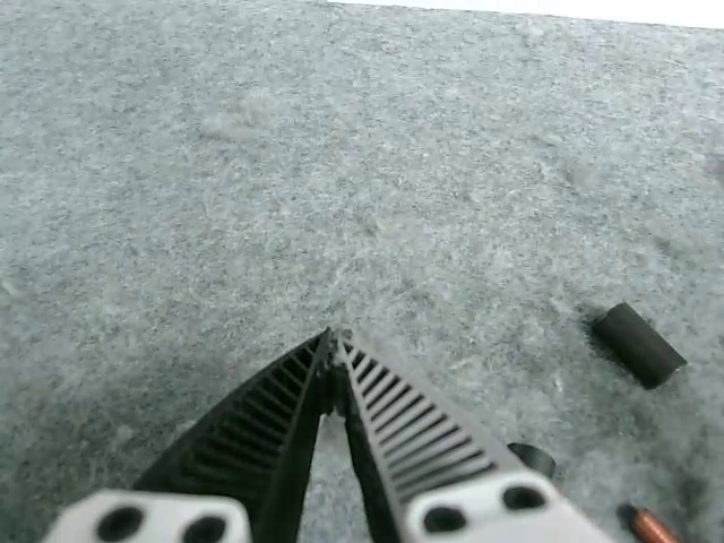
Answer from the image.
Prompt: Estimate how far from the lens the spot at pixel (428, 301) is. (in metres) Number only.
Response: 0.221

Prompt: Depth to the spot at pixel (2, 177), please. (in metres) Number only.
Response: 0.248

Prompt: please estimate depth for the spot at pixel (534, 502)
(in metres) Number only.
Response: 0.077

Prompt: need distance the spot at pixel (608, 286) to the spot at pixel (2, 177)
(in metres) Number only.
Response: 0.293

